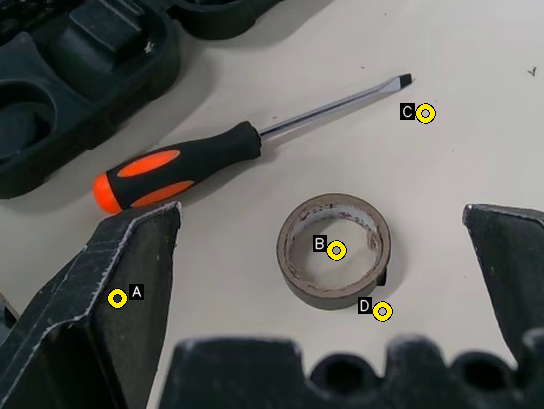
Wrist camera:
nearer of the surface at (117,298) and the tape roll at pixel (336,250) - the surface at (117,298)
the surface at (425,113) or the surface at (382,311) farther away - the surface at (425,113)
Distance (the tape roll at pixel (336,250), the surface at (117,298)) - 152 mm
